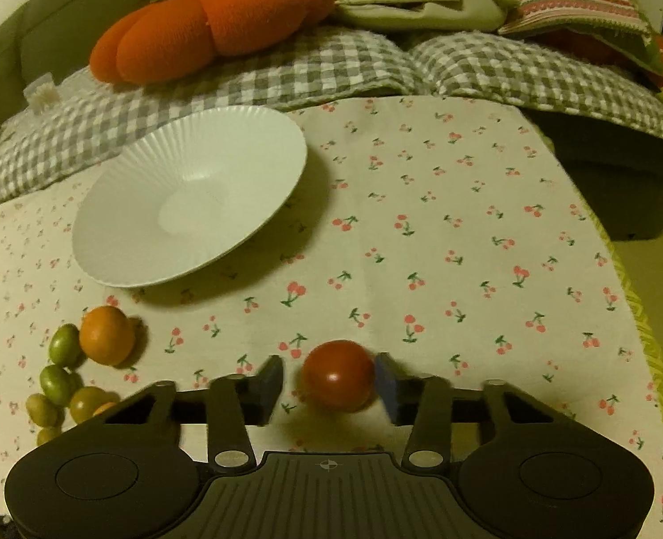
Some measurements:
How far off is the point at (486, 398) from the red tomato-like fruit at (338, 375), in millimetres? Roughly is fine. Reply in plain English.

I get 68 mm.

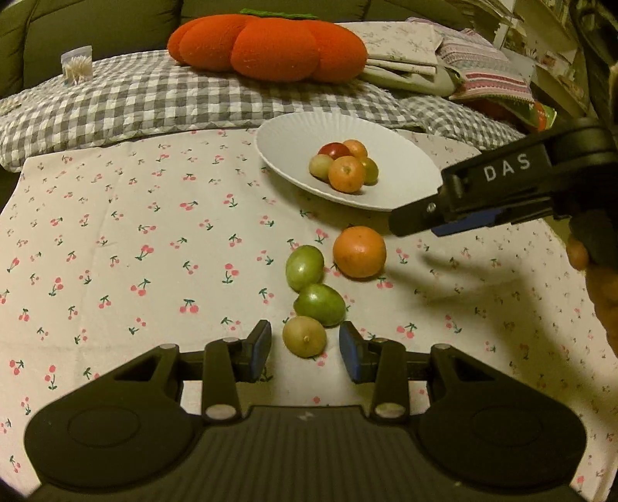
How far off is the yellow-green fruit at (304, 336) from the orange pumpkin cushion at (270, 46), in millimetres? Roughly is fine. Reply in plain English.

I get 368 mm.

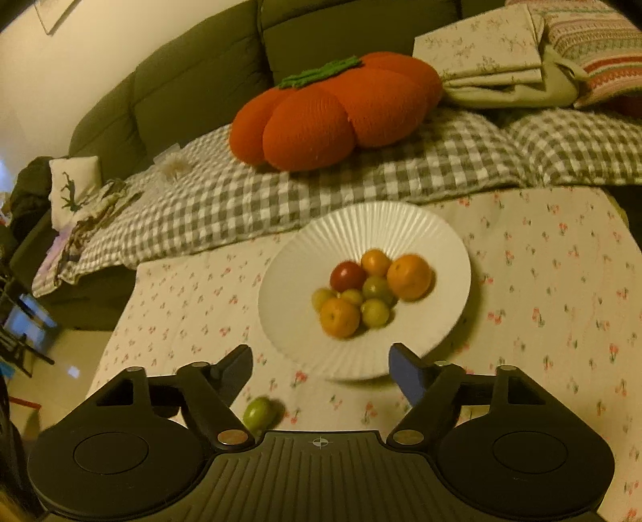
How far off is the point at (165, 276) from the white plate at (450, 249), in millimetres? Roughly is fine. Reply in plain English.

I get 453 mm.

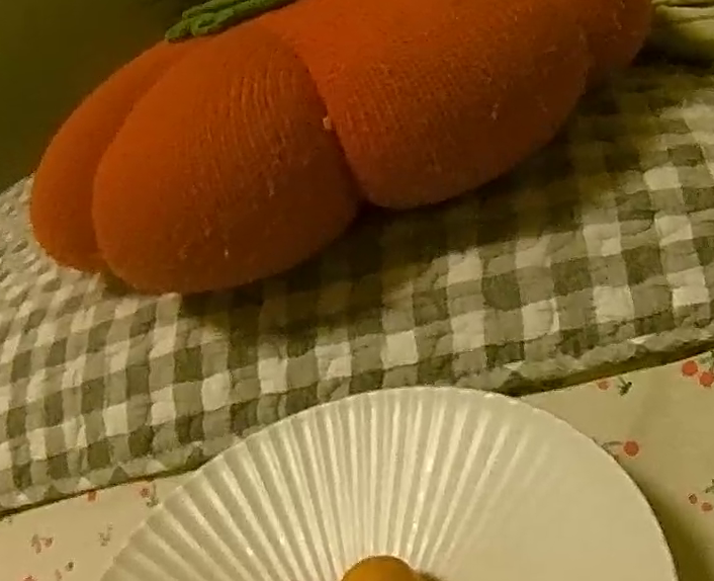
How far off is the point at (553, 313) from the point at (265, 235), in millimetres? Roughly is fine. Reply in plain English.

I get 123 mm.

